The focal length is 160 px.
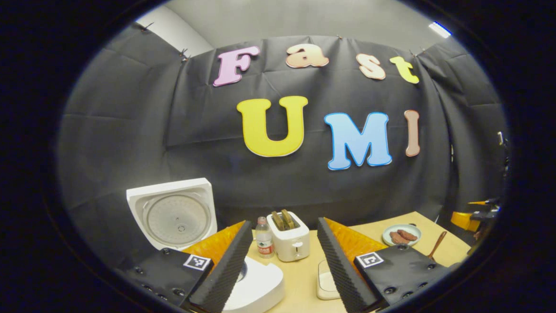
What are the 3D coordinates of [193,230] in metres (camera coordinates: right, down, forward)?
(-0.267, 0.261, 0.366)

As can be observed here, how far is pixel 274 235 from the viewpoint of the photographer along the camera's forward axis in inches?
19.98

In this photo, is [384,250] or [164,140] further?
[164,140]

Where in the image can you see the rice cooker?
(257, 287)

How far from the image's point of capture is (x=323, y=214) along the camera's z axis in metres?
0.762

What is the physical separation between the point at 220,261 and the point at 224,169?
75.3 centimetres

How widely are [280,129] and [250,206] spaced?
502mm

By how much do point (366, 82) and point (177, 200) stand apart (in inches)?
41.14

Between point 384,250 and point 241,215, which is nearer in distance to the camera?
point 384,250

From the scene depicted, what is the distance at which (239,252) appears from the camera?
9.6cm

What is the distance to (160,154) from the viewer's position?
0.710 metres

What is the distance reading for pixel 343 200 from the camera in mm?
740

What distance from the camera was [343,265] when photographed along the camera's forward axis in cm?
6.1

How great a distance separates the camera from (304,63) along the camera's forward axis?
0.710 meters

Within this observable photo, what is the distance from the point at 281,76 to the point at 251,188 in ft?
2.327

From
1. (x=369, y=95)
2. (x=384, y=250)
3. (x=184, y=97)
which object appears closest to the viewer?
(x=384, y=250)

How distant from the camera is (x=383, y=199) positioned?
70.6 cm

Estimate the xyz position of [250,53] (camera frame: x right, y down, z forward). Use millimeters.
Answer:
(-182, -734, 734)
